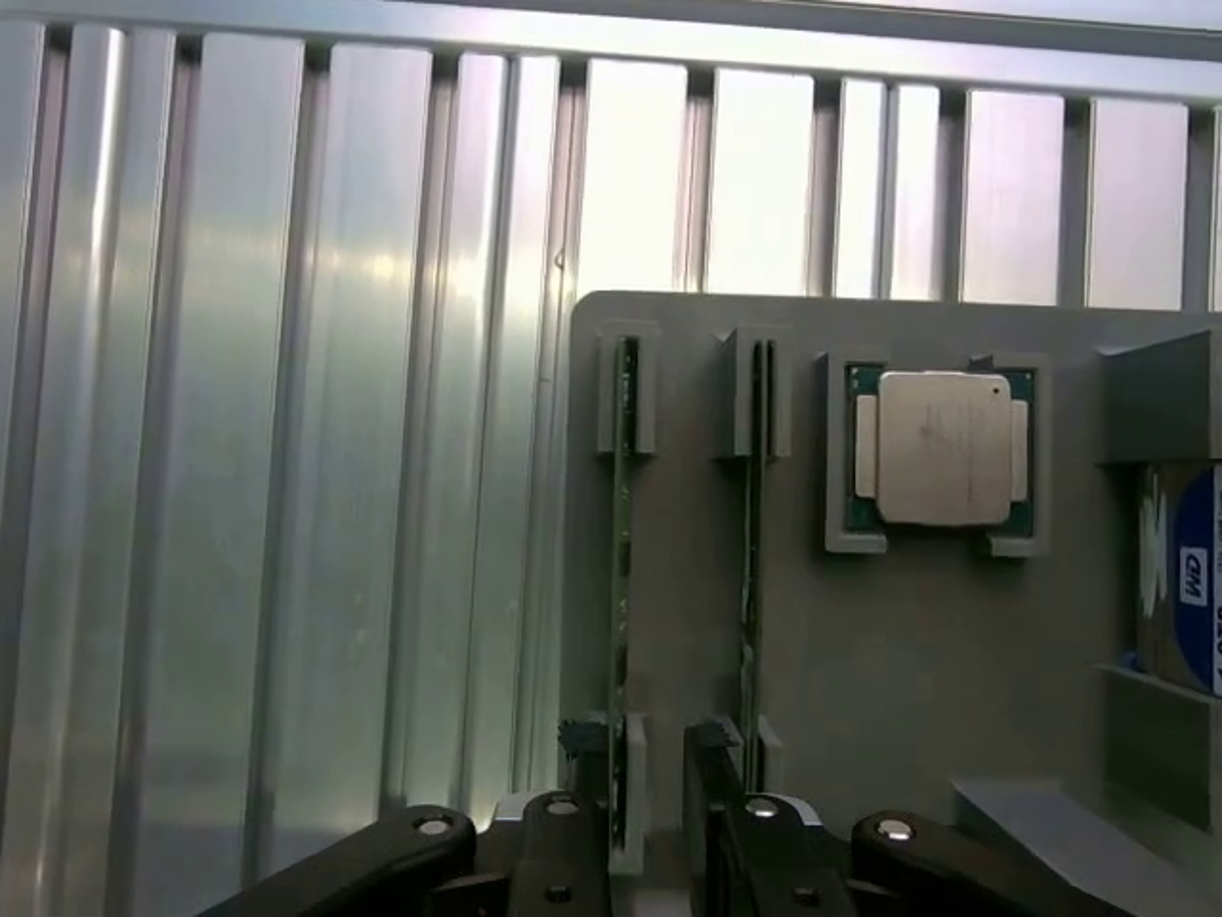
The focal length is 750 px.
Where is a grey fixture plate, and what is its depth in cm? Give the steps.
Location: (930, 660)
Edge pixels: (565, 558), (1134, 576)
Size in pixels = √((1134 − 565)² + (576 − 558)²) = 569 px
Actual size ≈ 17.0 cm
Depth = focal length × actual size / size in pixels = 750 × 17.0 / 569 = 22.4 cm
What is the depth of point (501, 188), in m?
0.231
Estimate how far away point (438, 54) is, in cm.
23.5
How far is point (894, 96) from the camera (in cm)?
23.5
